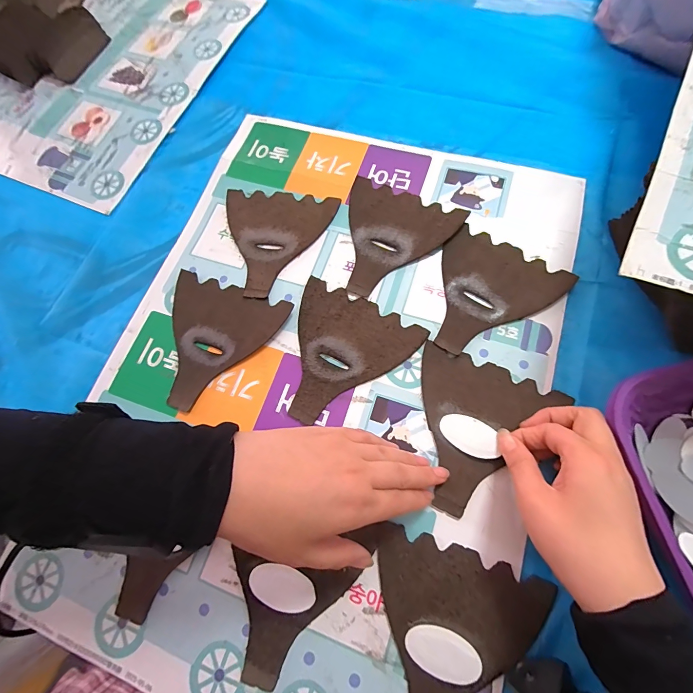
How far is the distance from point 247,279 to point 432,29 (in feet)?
1.314

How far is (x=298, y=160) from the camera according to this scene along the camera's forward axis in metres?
0.380

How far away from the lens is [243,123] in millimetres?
400

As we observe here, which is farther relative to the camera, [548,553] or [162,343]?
[162,343]

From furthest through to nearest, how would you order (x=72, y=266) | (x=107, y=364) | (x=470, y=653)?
(x=72, y=266) > (x=107, y=364) > (x=470, y=653)

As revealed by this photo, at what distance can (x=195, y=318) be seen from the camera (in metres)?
0.324

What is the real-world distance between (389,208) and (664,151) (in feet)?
0.688

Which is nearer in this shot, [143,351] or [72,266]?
[143,351]

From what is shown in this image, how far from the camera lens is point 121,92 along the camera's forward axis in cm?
43.4

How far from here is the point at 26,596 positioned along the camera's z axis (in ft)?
0.879

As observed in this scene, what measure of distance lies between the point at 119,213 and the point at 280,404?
0.937 feet

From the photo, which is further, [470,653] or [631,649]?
[470,653]

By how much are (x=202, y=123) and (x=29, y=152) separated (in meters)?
0.216

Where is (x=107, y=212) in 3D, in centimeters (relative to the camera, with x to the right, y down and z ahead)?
(-26.4, -14.8, 37.6)

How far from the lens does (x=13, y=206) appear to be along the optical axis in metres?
0.382

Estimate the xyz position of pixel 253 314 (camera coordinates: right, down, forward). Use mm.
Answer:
(-89, -31, 325)

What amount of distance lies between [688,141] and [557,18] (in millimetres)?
332

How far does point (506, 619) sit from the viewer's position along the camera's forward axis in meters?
0.237

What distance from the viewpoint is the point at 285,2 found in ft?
1.513

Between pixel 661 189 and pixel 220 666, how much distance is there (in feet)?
1.450

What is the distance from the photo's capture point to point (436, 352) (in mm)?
301

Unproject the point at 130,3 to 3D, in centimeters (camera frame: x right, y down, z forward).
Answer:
(-31.9, -50.7, 50.2)

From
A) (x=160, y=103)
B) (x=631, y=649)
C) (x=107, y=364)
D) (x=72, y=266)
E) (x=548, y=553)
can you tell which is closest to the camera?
(x=631, y=649)
